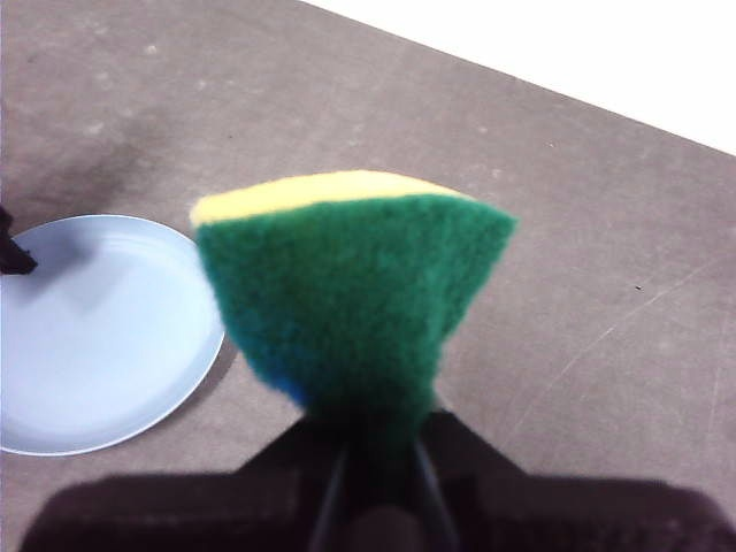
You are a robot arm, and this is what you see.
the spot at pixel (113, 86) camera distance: 55 cm
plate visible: Yep
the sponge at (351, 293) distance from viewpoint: 8 cm
